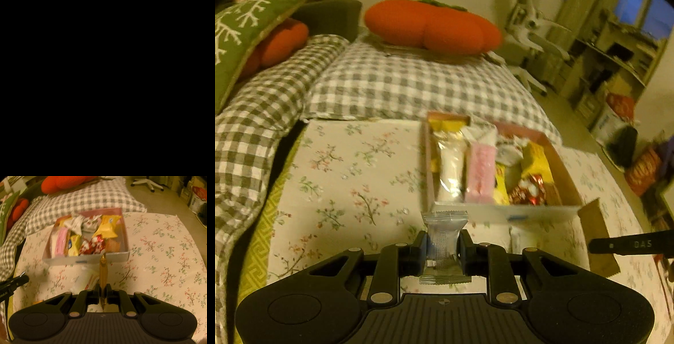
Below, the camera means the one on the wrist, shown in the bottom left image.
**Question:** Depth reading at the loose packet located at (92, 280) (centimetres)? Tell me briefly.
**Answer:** Roughly 23.8 centimeters.

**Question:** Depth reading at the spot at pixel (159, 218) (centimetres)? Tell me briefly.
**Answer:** Roughly 32.0 centimeters.

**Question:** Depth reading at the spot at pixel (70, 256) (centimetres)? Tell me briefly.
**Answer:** Roughly 26.1 centimeters.

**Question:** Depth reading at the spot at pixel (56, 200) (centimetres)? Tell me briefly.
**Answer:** Roughly 36.2 centimeters.

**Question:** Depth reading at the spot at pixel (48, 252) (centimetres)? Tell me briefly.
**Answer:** Roughly 28.2 centimeters.

